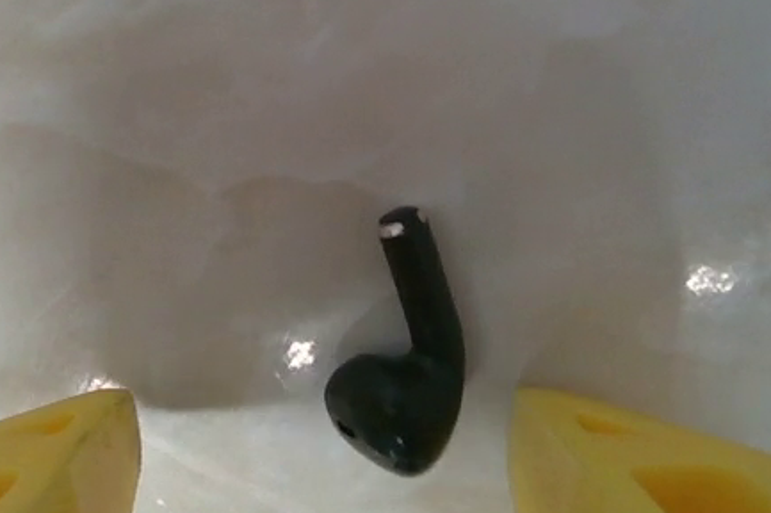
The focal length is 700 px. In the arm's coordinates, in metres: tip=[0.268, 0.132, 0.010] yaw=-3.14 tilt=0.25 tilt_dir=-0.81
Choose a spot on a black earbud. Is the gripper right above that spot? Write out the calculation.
Black earbud: pixel (405, 383)
Spot straight below the gripper: (325, 416)
Error right in the picture ≈ 0.011 m
Error up in the picture ≈ 0.010 m
Picture right, in the arm's axes = (cos(yaw), sin(yaw)) = (cos(-3.14), sin(-3.14)) = (-1.000, -0.002)
Picture up, in the arm's axes = (-sin(yaw), cos(yaw)) = (0.002, -1.000)
Move = error right × picture right + error up × picture up = 0.011 × (-1.000, -0.002) + 0.010 × (0.002, -1.000) = (-0.011, -0.010) m
New position = tip + move = (0.268, 0.132) + (-0.011, -0.010) = (0.257, 0.122) m
Length of the move = √((-0.011)² + (-0.010)²) = 0.015 m
Lined up (within 0.02 m)? 0.015 < 0.02, so yes
